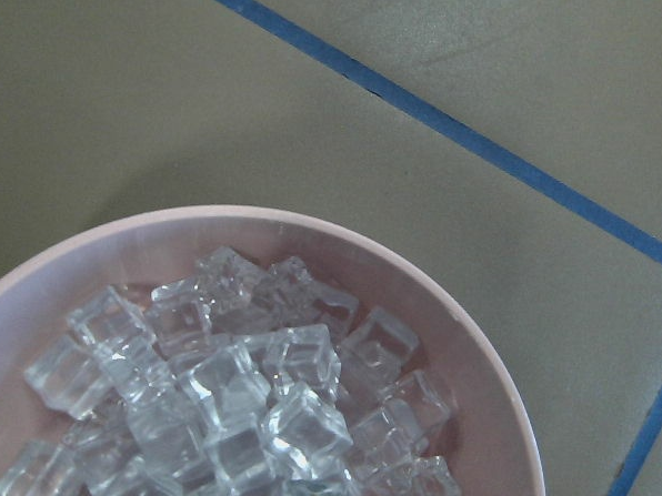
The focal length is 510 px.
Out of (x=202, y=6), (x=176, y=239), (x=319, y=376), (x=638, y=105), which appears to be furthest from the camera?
(x=638, y=105)

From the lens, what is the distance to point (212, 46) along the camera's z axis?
251mm

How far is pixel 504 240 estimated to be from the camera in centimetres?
26.5

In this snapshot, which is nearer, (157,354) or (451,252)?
(157,354)

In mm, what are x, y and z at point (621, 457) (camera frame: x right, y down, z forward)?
(152, 110, 270)

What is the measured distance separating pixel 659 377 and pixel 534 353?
0.231ft

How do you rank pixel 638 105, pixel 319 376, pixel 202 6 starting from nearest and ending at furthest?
pixel 319 376 → pixel 202 6 → pixel 638 105

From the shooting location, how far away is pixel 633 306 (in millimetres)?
272

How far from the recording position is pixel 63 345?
19.4 cm

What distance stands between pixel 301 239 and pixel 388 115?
11.6cm

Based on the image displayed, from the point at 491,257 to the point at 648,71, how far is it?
5.22 inches

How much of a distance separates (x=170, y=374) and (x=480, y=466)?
119 mm

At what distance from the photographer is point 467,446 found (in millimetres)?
195

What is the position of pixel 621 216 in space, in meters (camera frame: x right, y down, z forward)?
(0.153, -0.016, 0.272)

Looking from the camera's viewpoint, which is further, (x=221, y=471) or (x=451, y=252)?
(x=451, y=252)

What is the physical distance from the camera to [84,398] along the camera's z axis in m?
0.198

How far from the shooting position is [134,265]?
18.4 centimetres

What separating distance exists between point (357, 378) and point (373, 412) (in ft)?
0.046

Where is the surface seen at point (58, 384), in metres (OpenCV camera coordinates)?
(-0.104, 0.052, 0.195)

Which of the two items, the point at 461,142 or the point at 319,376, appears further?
the point at 461,142

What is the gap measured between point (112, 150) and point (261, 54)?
8.6 cm

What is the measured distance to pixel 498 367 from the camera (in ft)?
0.530

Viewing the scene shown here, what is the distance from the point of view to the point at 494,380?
164 millimetres
